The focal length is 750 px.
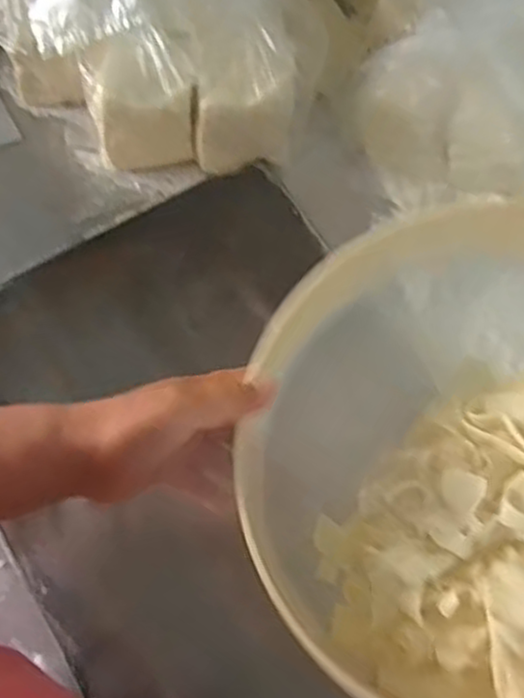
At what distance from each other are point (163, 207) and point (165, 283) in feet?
0.250

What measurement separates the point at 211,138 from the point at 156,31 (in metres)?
0.095

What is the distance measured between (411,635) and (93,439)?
213mm

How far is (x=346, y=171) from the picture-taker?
713mm

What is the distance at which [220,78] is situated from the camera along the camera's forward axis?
25.16 inches

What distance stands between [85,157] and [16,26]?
120 mm

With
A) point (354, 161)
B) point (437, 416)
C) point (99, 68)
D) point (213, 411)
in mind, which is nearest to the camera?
point (213, 411)

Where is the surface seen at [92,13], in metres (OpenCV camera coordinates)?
(-0.143, -0.277, 0.631)

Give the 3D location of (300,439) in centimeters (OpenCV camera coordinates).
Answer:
(2.4, 5.9, 47.8)

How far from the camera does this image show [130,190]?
0.687 meters

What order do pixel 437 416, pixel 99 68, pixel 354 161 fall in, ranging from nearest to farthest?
pixel 437 416 < pixel 99 68 < pixel 354 161

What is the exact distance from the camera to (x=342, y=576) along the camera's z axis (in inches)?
17.58

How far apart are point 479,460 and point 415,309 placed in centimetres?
24.8

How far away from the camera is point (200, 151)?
678mm

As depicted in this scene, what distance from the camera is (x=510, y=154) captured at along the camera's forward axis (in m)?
0.673

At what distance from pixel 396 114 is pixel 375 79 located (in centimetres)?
3.4

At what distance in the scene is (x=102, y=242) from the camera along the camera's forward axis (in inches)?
25.08

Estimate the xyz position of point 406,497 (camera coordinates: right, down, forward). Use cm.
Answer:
(8.4, 8.9, 44.3)

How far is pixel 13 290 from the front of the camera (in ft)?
2.010

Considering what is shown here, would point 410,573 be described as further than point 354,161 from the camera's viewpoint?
No

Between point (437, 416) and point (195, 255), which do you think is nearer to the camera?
point (437, 416)

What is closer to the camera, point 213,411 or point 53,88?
point 213,411

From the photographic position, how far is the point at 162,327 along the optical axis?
0.625 metres
